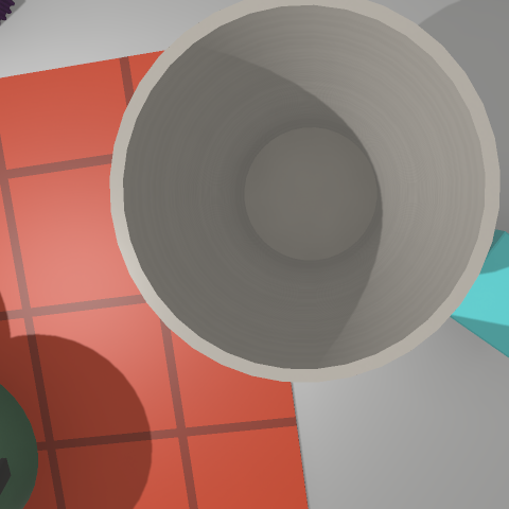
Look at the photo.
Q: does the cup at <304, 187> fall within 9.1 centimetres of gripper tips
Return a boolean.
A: false
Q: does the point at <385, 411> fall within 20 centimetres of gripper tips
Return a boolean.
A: true
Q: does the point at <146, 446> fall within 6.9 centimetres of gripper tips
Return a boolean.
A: false
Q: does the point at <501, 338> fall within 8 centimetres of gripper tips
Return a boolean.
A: false
